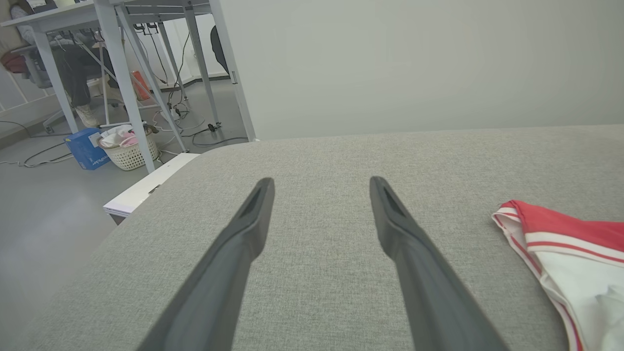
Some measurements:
Input: Depth of the spot at x=526, y=37 minus depth of the spot at x=580, y=299? Reply in plain English.
Output: 341 millimetres more distance.
Input: Depth of the spot at x=518, y=41 minus depth of the spot at x=300, y=341? Reply in plain English.
Output: 321 millimetres more distance.
Input: Depth of the spot at x=113, y=120 minus depth of the spot at x=568, y=106? Reply in plain English.
Output: 1594 millimetres more distance.
Input: Please verify whether the lens is less than 440 millimetres from the spot at x=537, y=221.
Output: Yep
Input: Q: distance between the spot at x=113, y=120 and the spot at x=526, y=37? Reply in plain English.
Output: That's roughly 2838 millimetres.
